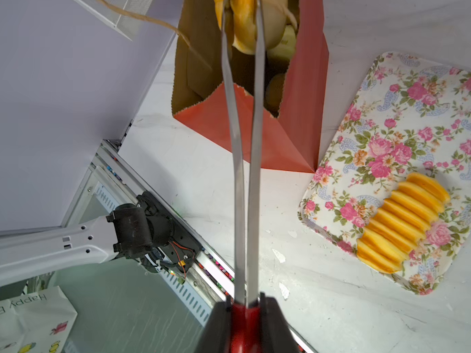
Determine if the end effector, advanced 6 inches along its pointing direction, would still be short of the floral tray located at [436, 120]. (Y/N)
Y
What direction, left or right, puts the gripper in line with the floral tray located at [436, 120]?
Looks like right.
